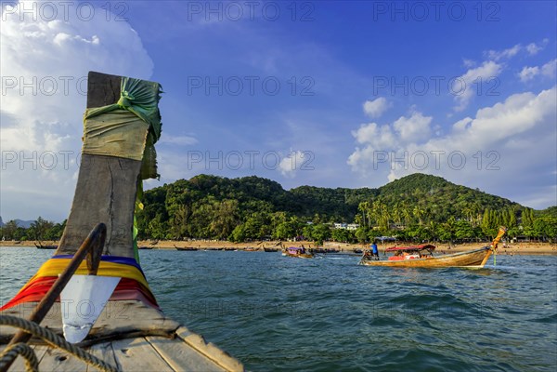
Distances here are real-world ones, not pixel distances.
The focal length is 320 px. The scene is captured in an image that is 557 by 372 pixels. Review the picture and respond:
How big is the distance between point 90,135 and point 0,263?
43.8 metres

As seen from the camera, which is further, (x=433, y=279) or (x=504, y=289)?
(x=433, y=279)

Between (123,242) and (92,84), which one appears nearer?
(123,242)

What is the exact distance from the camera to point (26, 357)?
4.71 ft

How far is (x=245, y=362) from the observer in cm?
603

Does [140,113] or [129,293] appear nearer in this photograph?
[129,293]

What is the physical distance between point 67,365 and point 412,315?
10102 millimetres

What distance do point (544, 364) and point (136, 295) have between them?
7605mm

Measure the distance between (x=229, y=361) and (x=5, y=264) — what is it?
4375 centimetres

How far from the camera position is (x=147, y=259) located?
4366cm

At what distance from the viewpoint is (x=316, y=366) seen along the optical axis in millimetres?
5789

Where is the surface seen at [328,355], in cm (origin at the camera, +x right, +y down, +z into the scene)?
(99, 337, 634)

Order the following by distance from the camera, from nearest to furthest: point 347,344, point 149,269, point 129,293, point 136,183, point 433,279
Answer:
point 129,293 → point 136,183 → point 347,344 → point 433,279 → point 149,269

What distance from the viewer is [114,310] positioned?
292 cm

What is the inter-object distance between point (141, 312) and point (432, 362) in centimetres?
575

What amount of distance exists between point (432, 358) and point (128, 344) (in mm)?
6138

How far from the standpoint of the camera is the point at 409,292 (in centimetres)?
1454

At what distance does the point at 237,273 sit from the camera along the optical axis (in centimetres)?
2428

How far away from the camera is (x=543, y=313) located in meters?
10.5

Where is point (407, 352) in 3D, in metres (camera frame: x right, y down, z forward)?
(2.66, 3.43, 6.60)

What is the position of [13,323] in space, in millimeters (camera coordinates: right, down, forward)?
(-1161, 600, 1398)

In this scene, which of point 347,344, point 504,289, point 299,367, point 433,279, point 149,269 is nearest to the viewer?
point 299,367

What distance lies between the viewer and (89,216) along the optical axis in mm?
3652
